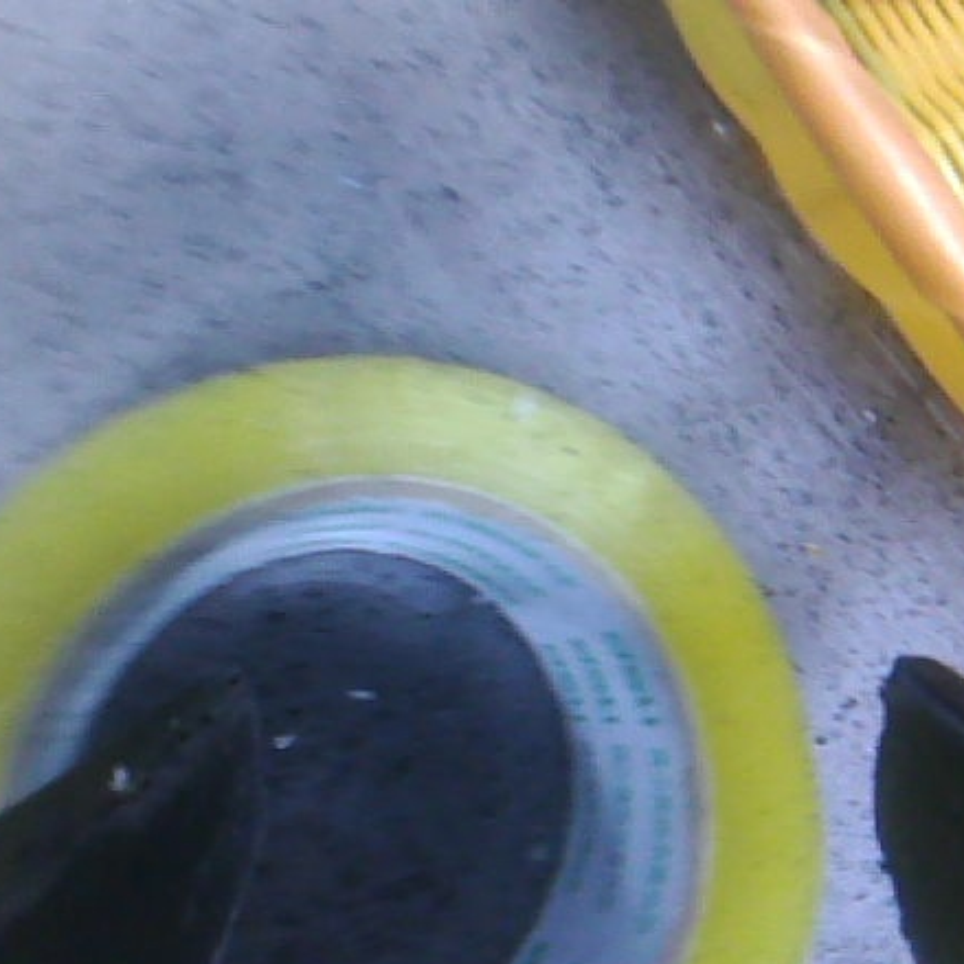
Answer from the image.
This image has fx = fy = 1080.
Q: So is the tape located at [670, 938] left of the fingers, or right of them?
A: right
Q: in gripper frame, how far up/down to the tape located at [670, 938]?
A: down: 58 mm
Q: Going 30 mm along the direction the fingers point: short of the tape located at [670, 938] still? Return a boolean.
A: true
